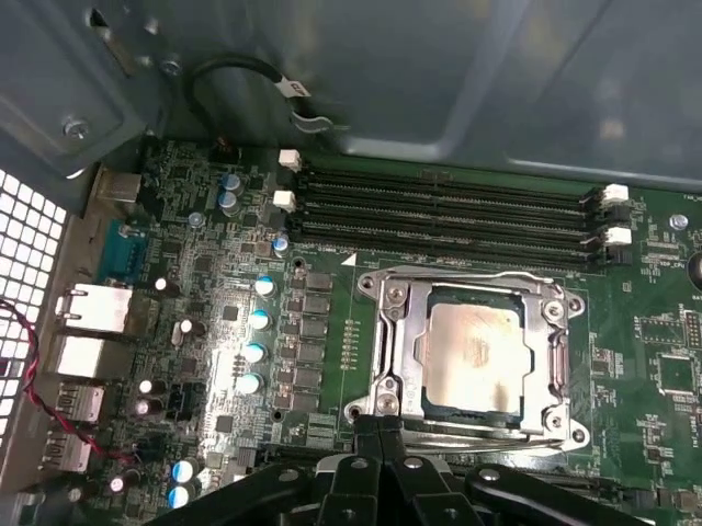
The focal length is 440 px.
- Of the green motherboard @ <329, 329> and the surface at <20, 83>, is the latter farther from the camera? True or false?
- False.
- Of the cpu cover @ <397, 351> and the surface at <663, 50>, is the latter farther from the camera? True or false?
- False.
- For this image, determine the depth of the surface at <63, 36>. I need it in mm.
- 117 millimetres.
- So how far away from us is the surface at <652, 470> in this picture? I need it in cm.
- 18 centimetres.
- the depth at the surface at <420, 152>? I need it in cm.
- 21 centimetres.
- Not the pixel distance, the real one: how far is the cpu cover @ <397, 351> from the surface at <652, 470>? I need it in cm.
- 12 centimetres.
